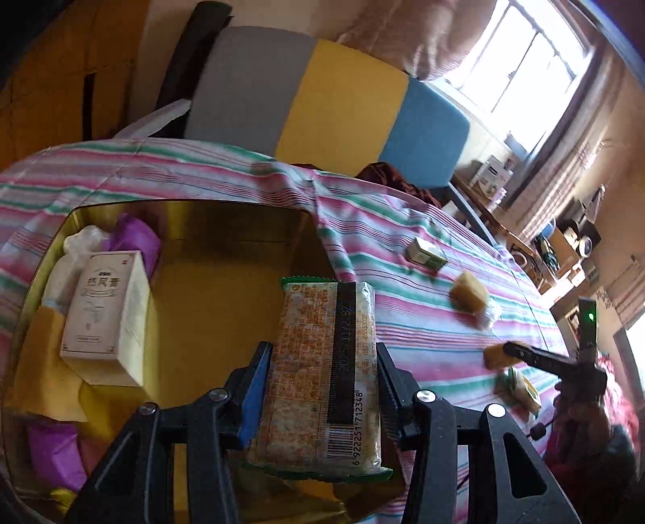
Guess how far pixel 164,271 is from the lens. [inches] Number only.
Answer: 8.2
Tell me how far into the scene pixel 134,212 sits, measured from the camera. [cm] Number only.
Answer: 19.1
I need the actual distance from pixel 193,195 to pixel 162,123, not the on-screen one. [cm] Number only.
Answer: 49.6
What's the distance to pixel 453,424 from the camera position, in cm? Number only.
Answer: 5.8
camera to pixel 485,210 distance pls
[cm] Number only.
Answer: 92.0
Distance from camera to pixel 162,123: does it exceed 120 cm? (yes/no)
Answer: No.
